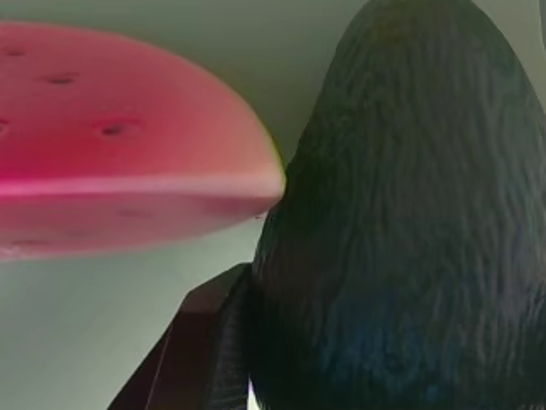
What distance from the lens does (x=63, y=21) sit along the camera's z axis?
0.143m

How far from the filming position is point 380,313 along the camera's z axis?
9.9 centimetres

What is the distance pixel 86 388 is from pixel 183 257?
4.2cm

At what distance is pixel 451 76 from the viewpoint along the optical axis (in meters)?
0.103

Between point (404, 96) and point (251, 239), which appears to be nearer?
point (404, 96)

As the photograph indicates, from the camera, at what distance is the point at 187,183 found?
0.095 m

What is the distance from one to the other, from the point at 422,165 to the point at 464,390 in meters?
0.035

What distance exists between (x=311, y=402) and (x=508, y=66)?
65mm

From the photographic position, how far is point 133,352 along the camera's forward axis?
15.9 centimetres

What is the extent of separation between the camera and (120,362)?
16.0 cm

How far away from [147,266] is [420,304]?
7.5 cm

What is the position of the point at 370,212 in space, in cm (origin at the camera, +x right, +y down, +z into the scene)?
(1.5, 0.1, 10.2)

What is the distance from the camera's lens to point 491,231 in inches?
3.87

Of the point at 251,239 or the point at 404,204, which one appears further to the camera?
the point at 251,239

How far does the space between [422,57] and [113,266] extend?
86 mm

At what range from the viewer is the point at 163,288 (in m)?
0.154

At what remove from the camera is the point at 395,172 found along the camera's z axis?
0.101m

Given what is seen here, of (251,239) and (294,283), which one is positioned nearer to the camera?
(294,283)

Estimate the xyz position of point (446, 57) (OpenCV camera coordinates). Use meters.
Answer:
(0.028, -0.023, 0.104)

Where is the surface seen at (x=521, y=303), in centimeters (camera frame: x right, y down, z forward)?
(3.9, 1.5, 9.9)
